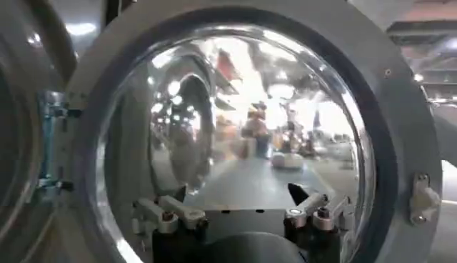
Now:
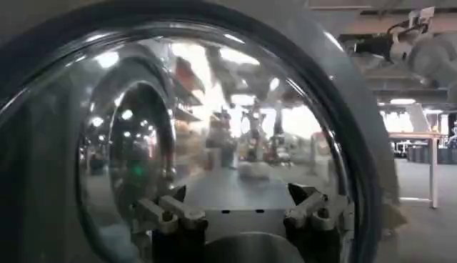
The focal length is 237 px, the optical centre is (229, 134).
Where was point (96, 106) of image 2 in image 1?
[160, 94]
